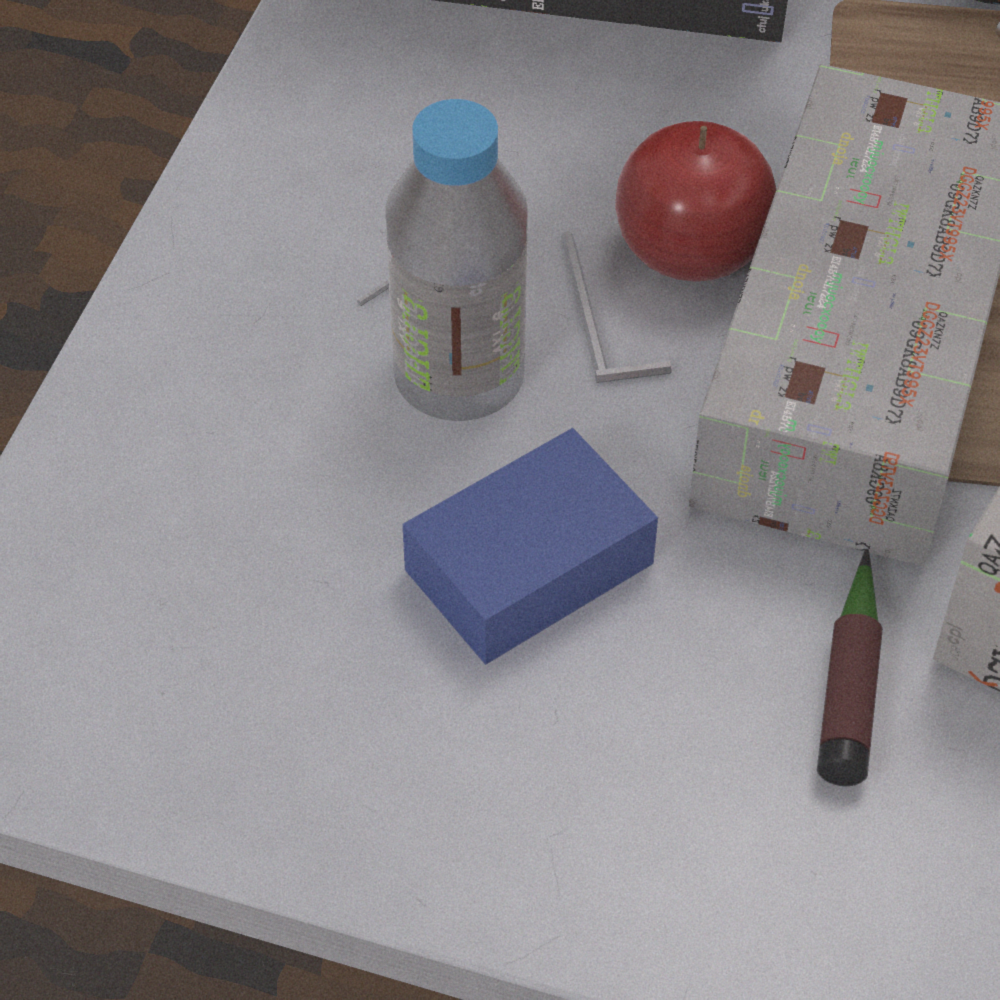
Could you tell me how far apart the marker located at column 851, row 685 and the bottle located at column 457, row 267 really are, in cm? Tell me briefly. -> Around 20.3 cm, point to point.
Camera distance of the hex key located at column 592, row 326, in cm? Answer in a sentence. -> The depth is 89.0 cm.
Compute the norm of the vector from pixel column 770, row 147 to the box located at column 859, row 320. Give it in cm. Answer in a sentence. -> That's roughly 16.3 cm.
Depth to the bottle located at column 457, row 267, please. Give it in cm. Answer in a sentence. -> The depth is 79.8 cm.
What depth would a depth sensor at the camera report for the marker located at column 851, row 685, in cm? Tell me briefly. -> Roughly 77.4 cm.
